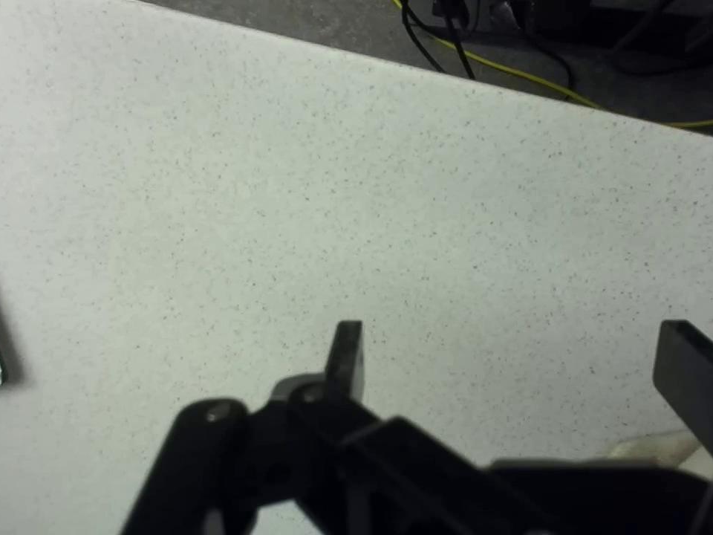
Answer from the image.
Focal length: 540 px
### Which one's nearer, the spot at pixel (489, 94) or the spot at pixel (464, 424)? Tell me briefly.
The spot at pixel (489, 94), I think.

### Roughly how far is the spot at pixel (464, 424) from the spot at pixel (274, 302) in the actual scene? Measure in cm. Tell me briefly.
Just about 16 cm.

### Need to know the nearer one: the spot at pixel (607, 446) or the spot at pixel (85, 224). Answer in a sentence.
The spot at pixel (607, 446) is closest.

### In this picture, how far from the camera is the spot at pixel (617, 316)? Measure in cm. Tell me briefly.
Around 33 cm.

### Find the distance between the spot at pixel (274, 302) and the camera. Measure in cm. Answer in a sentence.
It's roughly 40 cm from the lens.

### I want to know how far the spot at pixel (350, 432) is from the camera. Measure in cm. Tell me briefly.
Looks like 10 cm.

